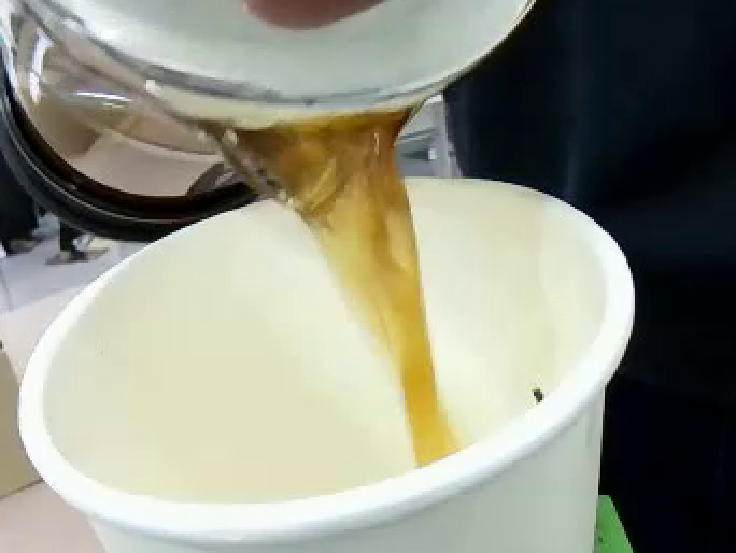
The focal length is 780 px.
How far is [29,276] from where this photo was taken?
392.4 centimetres

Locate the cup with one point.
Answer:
(349,519)

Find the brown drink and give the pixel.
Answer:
(379, 282)

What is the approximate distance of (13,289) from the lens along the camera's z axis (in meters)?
3.752

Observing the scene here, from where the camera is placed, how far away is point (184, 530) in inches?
2.80

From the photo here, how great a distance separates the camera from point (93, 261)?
3.980 metres

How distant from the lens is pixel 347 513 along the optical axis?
6.8 cm
